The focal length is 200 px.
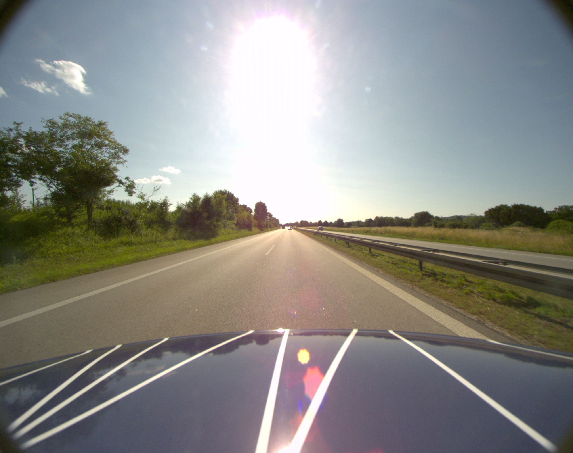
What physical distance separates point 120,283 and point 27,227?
8698mm

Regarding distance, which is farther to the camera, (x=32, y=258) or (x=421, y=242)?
(x=421, y=242)

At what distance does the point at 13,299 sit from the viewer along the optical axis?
17.1 feet

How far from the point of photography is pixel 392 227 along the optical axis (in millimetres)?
42751

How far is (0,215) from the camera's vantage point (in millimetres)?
9968

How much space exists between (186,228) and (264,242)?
10.8 metres

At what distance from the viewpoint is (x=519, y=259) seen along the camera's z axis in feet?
32.8

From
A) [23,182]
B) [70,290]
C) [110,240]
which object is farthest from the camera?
[110,240]

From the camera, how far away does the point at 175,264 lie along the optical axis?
9.51m

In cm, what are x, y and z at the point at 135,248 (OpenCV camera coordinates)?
(-1108, 143, 1462)

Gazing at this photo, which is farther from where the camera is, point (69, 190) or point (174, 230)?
point (174, 230)

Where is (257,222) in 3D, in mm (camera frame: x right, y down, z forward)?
(-11325, -2339, 75144)

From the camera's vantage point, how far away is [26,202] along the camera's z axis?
1208cm

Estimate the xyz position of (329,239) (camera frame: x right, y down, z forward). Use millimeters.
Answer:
(4487, 1184, 21543)

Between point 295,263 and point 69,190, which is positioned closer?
point 295,263

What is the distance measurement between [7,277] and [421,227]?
41.6 meters

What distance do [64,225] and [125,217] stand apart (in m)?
3.55

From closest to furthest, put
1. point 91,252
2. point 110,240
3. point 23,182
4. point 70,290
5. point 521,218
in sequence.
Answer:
1. point 70,290
2. point 23,182
3. point 91,252
4. point 110,240
5. point 521,218

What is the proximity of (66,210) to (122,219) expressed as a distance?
10.0 feet

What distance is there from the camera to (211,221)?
112ft

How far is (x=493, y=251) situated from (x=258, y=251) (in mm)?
15876

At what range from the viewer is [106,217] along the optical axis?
14.8 metres

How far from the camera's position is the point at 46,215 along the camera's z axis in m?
11.9
